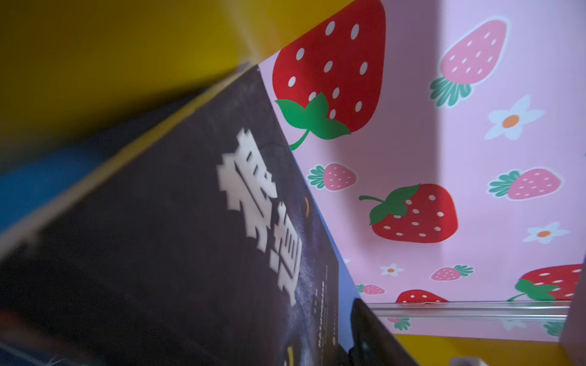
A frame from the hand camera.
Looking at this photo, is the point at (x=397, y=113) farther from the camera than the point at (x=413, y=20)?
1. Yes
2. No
1. Yes
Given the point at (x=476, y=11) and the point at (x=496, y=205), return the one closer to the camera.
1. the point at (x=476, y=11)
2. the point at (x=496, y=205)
1. the point at (x=476, y=11)
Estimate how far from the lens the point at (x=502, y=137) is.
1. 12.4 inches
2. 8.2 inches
1. 12.4 inches
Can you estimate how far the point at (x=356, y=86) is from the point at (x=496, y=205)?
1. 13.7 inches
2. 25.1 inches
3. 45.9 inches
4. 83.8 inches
1. 13.7 inches
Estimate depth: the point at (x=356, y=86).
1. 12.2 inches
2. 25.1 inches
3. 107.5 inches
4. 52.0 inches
1. 12.2 inches
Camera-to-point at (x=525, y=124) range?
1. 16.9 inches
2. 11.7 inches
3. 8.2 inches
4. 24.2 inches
2. 11.7 inches
